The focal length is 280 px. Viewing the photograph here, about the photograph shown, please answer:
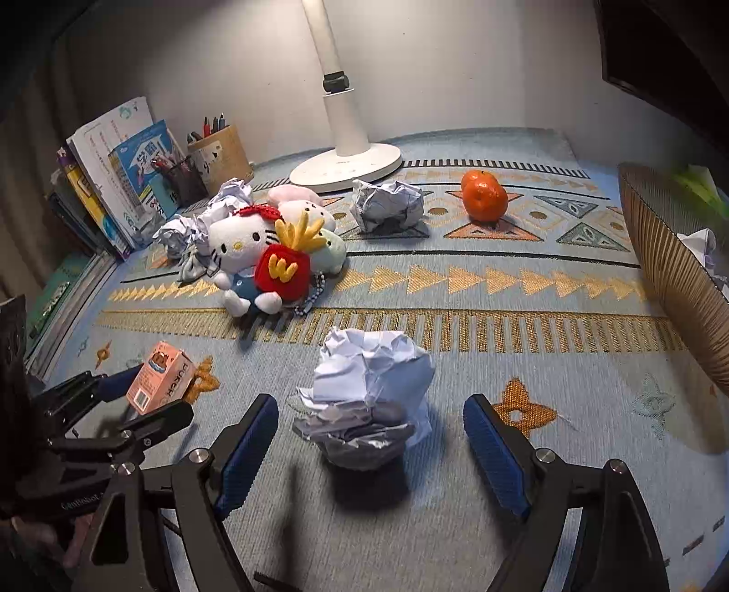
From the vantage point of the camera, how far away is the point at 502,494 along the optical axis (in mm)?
68

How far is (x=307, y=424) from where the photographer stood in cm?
9.6

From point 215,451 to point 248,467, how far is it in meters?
0.013

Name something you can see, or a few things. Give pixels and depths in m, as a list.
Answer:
- crumpled paper ball (372, 392): 0.095 m

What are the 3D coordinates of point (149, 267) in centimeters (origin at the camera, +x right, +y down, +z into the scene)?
(-33.0, -8.3, 32.5)

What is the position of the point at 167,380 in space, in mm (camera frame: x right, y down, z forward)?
(-135, 39, 153)

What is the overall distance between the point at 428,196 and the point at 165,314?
0.986 feet

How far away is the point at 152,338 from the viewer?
0.216 meters

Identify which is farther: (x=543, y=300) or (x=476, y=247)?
(x=476, y=247)

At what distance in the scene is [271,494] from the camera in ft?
0.388

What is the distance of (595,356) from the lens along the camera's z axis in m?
0.127

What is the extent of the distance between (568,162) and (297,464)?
49.8 centimetres

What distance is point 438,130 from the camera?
363mm

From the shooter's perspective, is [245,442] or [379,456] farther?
[379,456]

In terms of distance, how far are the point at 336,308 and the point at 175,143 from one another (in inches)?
19.96

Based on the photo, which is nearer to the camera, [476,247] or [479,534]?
[479,534]

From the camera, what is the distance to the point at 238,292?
184mm

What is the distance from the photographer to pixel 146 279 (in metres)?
0.303
